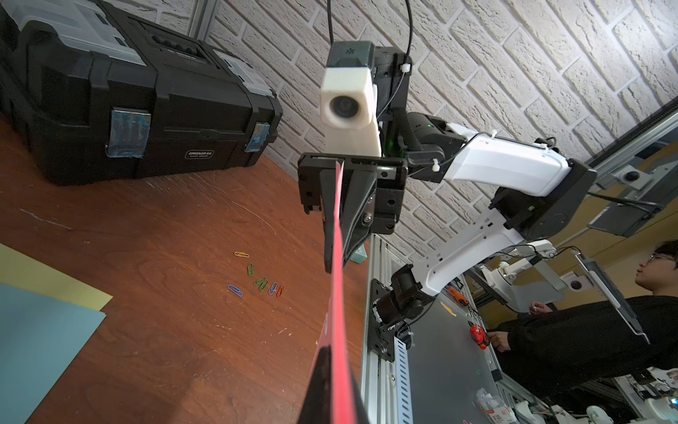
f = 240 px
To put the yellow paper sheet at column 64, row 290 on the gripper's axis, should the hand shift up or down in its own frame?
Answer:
down
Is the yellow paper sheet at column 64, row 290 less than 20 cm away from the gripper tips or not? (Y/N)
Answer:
N
